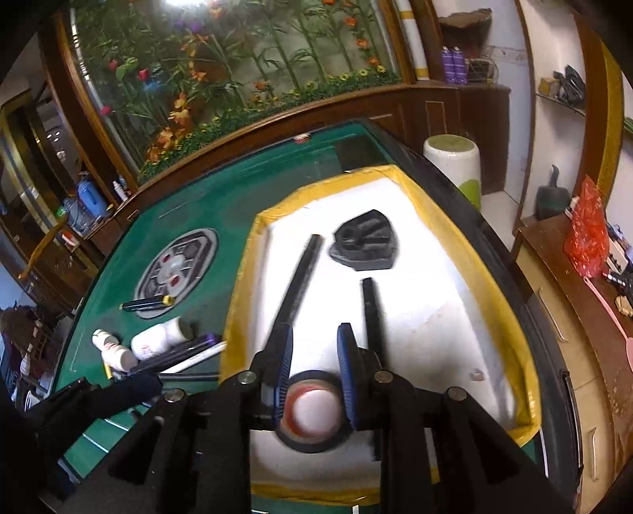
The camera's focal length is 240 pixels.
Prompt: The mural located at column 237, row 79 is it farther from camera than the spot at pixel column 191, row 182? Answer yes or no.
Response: yes

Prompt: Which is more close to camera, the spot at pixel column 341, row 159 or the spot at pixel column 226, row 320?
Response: the spot at pixel column 226, row 320

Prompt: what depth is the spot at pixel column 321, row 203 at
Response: 28.6 cm

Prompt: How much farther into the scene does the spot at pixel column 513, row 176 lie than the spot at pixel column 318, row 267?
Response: 81.8 cm

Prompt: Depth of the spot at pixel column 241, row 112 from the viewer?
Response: 110.9 cm

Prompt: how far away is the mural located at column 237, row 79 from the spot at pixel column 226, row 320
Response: 132.0 cm

